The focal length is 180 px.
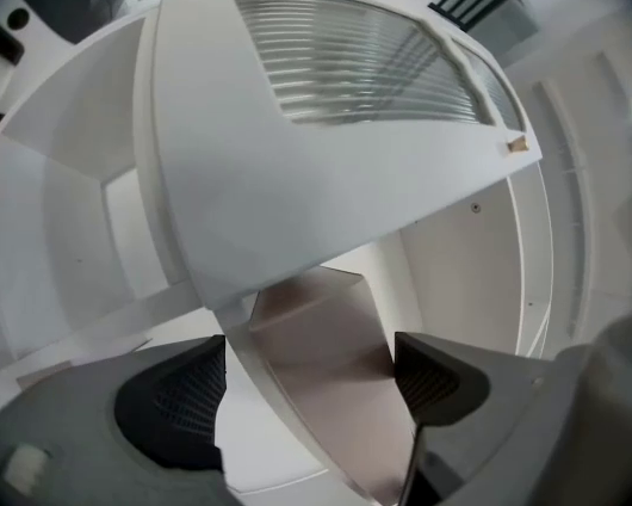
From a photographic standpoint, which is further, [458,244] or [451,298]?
[451,298]

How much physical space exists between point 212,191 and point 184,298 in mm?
52

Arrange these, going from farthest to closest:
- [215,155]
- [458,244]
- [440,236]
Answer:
[440,236]
[458,244]
[215,155]

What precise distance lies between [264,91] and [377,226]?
85mm

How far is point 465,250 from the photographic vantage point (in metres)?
0.247

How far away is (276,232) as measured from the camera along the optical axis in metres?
0.070

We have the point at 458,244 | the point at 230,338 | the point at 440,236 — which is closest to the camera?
the point at 230,338

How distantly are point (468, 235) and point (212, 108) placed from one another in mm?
339

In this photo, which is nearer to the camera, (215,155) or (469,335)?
(215,155)

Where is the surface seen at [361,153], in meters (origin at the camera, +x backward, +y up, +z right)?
(-0.078, 0.048, 0.022)

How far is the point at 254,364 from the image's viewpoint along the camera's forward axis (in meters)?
0.083

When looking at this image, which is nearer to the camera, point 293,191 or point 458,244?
point 293,191

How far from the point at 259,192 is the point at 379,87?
0.341 feet

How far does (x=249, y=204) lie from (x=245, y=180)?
1.0cm

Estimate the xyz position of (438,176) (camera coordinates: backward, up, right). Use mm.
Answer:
(-93, 48, 75)

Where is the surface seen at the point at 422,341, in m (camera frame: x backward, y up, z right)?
(-0.082, -0.048, 0.057)

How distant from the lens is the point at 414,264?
0.378m

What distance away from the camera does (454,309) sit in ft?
1.001

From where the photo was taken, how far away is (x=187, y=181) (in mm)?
60

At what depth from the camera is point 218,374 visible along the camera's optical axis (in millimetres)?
93

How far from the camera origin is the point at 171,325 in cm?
27.4

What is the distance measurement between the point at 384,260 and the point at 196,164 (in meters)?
0.377

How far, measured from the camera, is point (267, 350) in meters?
0.071
